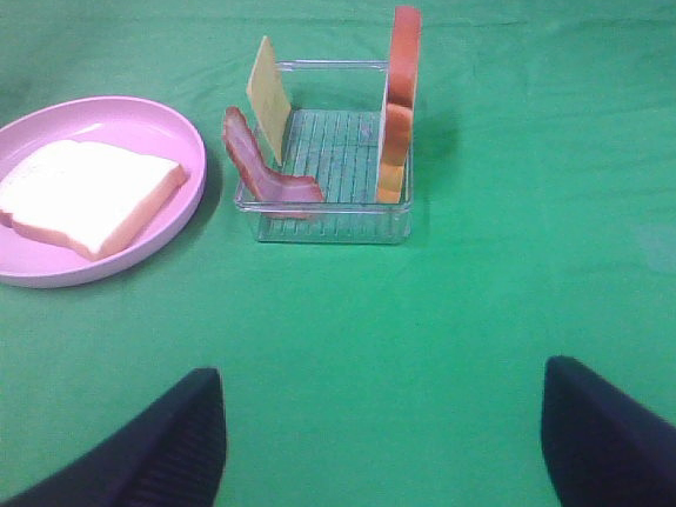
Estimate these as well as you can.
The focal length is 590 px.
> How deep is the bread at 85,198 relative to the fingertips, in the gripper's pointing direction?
~35.8cm.
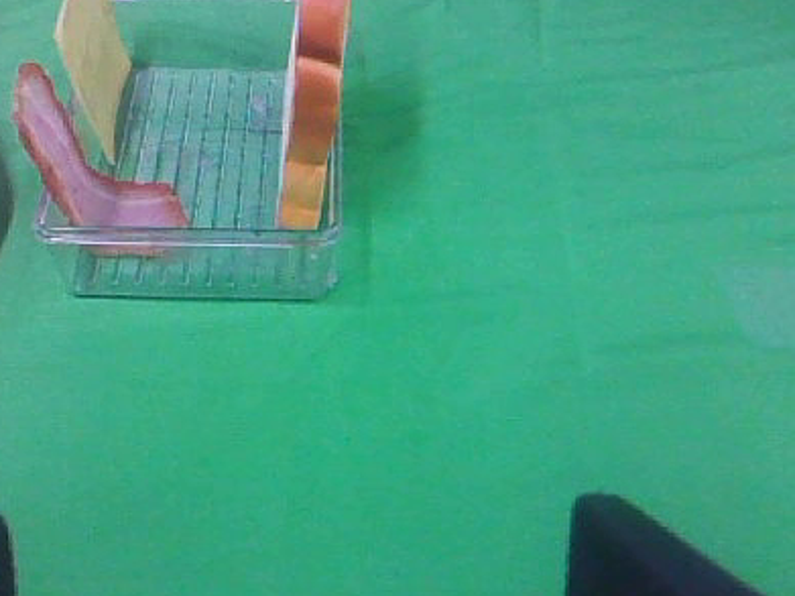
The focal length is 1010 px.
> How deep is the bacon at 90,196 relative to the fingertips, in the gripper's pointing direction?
~37.7cm.
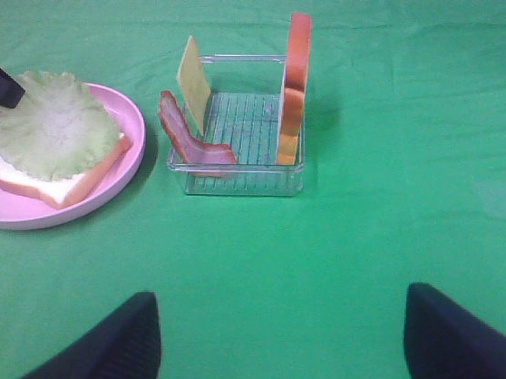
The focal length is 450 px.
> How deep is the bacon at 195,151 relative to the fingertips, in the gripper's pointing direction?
~38.1cm.
